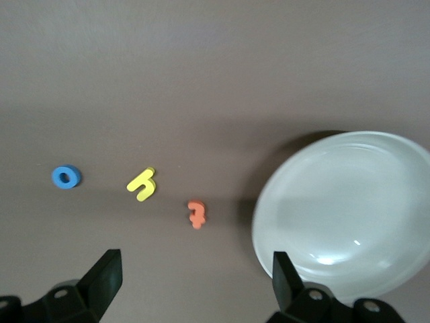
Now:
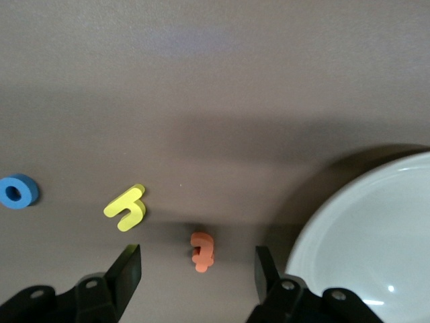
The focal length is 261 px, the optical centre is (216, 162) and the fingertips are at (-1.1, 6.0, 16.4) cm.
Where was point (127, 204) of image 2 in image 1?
[143, 181]
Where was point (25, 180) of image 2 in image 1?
[72, 168]
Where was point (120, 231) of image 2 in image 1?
[138, 201]
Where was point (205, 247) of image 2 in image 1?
[198, 209]
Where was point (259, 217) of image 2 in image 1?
[234, 187]
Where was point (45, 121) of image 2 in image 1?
[84, 127]
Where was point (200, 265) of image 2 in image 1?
[196, 223]
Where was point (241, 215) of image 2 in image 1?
[222, 187]
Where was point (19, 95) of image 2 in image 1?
[66, 111]
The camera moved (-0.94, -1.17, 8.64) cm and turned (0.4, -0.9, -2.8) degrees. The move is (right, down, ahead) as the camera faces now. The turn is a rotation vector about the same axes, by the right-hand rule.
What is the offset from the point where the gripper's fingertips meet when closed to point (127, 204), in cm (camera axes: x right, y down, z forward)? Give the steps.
In image 1: (143, 181)
Lens distortion: small
Without the rotation = (143, 181) rotated by (-0.4, 0.9, 2.8) degrees = (146, 179)
Parallax in y = 179 − 204 = -25 px
Pixels from centre = 179 − 162 = 17 px
Depth = (focal length × move down − pixels from centre × move ahead) / parallax = (261 × (-1.17) − 17 × 8.64) / (-25) = (-305.37 − 146.88) / (-25) = -452.25 / (-25) = 18.1 cm
Right of the camera = (x − centre x) × depth / focal length = (127 − 216) × 18.1 / 261 = -6.2 cm
Down from the camera = (y − centre y) × depth / focal length = (204 − 162) × 18.1 / 261 = 2.9 cm
From the fingertips = (right, down, depth) − fingertips = (-6.2, 2.9, 18.1) − (-1.1, 6.0, 16.4) = (-5.1, -3.1, 1.7) cm
Is that point where the fingertips would close? no
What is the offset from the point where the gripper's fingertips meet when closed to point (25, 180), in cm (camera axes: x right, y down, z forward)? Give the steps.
In image 1: (72, 168)
Lens distortion: small
Without the rotation = (72, 168) rotated by (-0.4, 0.9, 2.8) degrees = (77, 163)
Parallax in x = 77 − 25 = 52 px
Pixels from centre = 77 − 216 = -139 px
Depth = (focal length × move right − pixels from centre × move ahead) / parallax = (261 × (-0.94) − (-139) × 8.64) / 52 = (-245.34 − (-1200.96)) / 52 = 955.62 / 52 = 18.4 cm
Right of the camera ≈ -13.7 cm
Down from the camera ≈ 1.2 cm
From the fingertips = (right, down, depth) − fingertips = (-13.7, 1.2, 18.4) − (-1.1, 6.0, 16.4) = (-12.6, -4.8, 2.0) cm
Is that point where the fingertips would close? no
